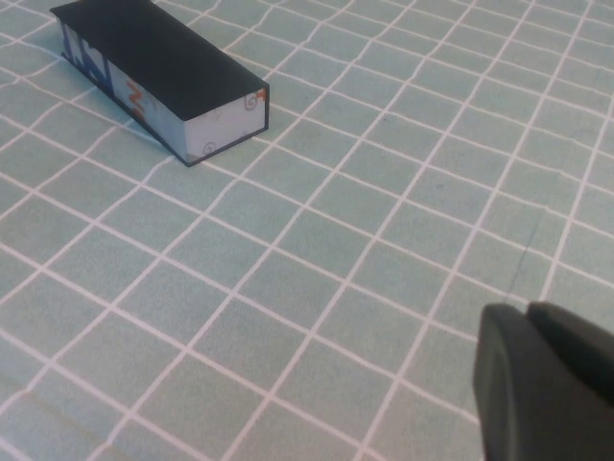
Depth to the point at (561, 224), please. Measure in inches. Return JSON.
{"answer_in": 14.7}
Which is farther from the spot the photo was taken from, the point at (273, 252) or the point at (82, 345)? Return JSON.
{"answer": "point at (273, 252)"}
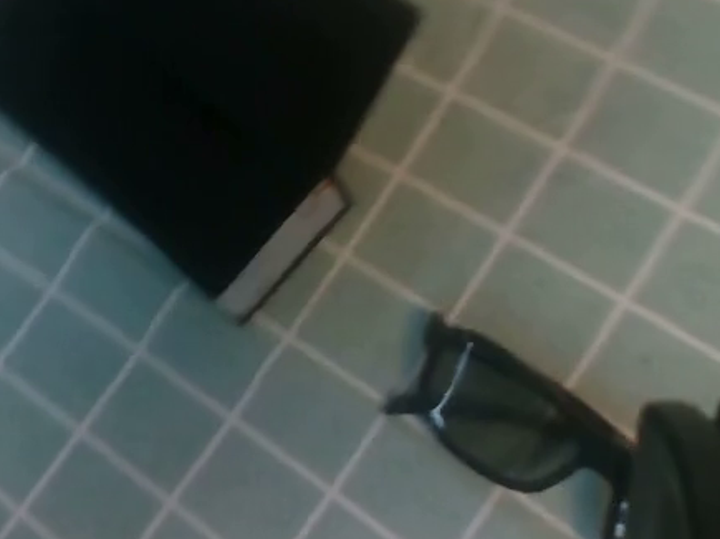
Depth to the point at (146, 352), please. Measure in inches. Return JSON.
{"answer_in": 15.9}
